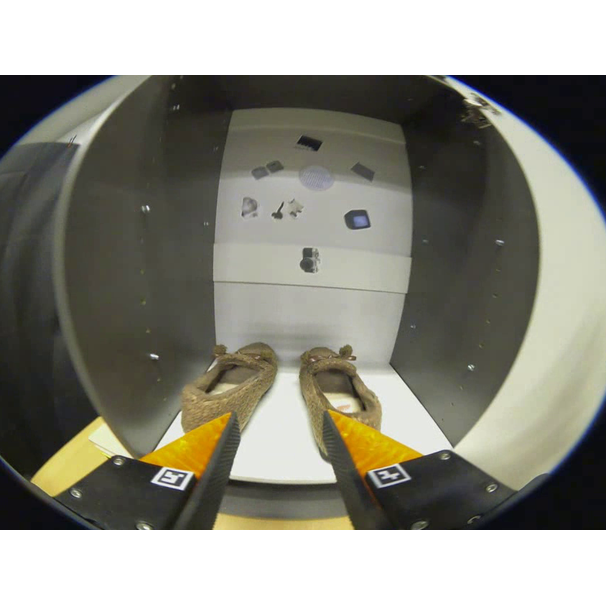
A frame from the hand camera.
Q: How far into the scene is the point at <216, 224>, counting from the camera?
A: about 35.2 centimeters
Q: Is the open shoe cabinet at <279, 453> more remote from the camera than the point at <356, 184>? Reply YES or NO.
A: NO
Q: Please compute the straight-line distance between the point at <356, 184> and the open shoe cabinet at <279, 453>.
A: about 45.7 centimeters
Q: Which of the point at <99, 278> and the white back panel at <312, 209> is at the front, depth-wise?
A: the point at <99, 278>
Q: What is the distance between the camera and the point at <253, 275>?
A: about 37.1 centimeters
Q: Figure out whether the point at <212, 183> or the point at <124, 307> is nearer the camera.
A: the point at <124, 307>
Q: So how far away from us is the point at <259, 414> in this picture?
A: about 25.8 centimeters
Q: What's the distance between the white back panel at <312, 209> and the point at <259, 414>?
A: about 35.8 centimeters
